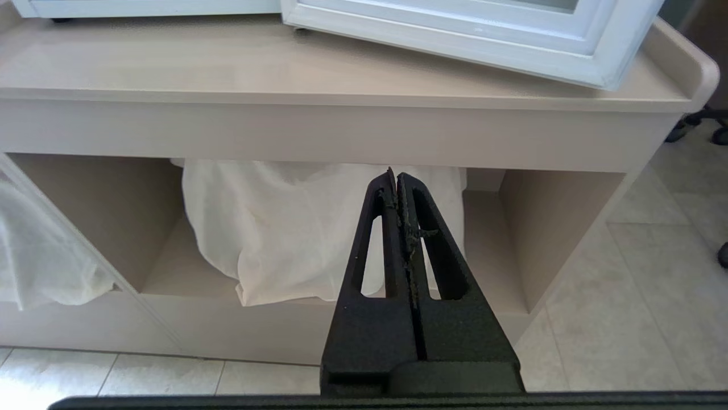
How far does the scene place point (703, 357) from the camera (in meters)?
1.08

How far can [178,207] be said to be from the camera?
35.62 inches

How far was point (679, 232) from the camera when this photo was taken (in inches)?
53.22

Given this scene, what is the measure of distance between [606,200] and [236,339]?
2.805 ft

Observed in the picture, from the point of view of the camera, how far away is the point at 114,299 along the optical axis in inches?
31.74

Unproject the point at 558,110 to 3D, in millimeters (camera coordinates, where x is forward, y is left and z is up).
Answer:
(385, -200, 98)

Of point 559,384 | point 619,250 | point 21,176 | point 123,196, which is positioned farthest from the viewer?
point 619,250

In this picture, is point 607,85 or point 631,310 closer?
point 607,85

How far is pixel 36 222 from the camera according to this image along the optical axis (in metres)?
0.75

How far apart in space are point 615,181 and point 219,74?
0.50 m

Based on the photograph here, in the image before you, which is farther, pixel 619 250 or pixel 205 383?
pixel 619 250

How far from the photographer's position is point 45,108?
42.4 centimetres

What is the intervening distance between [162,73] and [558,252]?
636 mm

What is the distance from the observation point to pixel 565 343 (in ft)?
3.61

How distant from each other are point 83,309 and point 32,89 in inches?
25.83

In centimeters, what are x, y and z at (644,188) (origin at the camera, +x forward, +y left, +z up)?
(147.8, -111.1, 6.6)

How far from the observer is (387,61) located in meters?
0.43

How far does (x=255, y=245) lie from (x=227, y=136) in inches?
13.38

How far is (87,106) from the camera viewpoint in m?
0.42

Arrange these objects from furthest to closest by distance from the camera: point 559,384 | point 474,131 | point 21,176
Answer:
point 559,384 → point 21,176 → point 474,131

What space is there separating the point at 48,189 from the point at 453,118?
1.975 ft

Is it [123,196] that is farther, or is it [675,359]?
[675,359]

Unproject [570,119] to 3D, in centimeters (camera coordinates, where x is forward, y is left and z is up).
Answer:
(39.5, -21.7, 9.1)
